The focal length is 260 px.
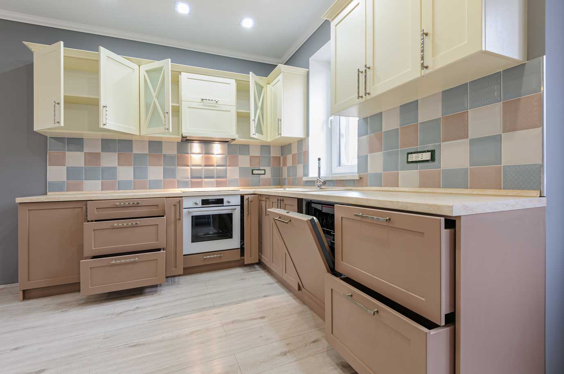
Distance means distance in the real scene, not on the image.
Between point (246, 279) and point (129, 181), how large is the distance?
1.67 meters

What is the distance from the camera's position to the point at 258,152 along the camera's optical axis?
11.4 feet

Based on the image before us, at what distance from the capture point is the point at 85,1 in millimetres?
2285

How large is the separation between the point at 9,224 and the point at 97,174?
0.85 metres

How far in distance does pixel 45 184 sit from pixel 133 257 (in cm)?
134

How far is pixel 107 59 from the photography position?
2350 mm

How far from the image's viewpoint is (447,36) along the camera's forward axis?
1.14m

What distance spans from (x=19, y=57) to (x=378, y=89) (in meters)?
3.26

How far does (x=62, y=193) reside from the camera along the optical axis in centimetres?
258

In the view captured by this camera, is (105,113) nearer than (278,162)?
Yes

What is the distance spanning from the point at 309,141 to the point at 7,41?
3.04 meters

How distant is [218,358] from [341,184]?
5.23 ft

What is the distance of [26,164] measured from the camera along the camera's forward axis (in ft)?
8.17

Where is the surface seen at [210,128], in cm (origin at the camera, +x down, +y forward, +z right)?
(-66, 289, -80)

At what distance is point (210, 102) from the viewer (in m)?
2.88

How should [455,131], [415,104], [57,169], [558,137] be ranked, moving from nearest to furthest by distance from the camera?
[558,137], [455,131], [415,104], [57,169]

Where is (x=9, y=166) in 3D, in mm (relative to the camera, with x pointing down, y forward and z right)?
(-192, 2443, -2564)

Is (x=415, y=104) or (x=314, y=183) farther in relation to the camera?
(x=314, y=183)

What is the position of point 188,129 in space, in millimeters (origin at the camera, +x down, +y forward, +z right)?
(-614, 2785, -998)

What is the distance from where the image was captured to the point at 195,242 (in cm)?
259

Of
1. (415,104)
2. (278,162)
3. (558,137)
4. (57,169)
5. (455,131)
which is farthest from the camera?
(278,162)

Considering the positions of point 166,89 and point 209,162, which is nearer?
point 166,89

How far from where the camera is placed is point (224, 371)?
128 cm
